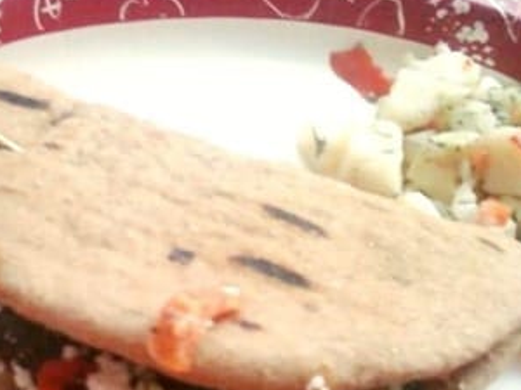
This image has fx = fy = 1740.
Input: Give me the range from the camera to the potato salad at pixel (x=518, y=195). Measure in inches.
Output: 22
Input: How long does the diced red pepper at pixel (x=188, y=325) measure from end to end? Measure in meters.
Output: 0.03
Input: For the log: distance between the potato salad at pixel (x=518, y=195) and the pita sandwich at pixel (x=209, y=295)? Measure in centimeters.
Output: 14
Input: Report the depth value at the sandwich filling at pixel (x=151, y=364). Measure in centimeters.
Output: 44
